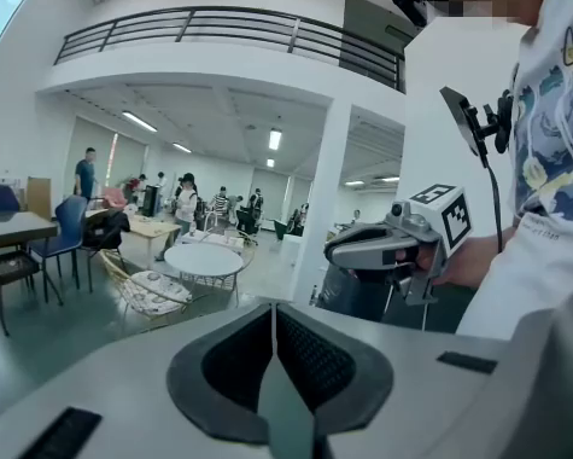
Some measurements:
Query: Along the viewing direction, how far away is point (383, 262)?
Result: 226 mm.
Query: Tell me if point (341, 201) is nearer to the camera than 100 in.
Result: No.
